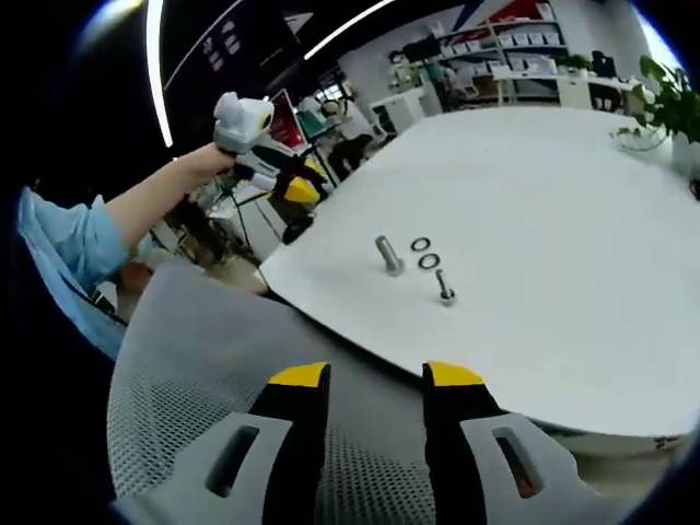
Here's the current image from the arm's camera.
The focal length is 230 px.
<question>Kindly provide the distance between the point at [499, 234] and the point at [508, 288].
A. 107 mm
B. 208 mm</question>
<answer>A.</answer>
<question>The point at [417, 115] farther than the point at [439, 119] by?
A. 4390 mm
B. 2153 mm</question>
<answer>B.</answer>
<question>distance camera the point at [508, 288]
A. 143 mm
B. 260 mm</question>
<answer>B.</answer>
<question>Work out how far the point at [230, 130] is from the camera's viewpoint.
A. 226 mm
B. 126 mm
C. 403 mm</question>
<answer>A.</answer>
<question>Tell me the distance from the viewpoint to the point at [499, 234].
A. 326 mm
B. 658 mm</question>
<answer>A.</answer>
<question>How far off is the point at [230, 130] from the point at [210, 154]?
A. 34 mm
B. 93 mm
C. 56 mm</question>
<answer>C.</answer>
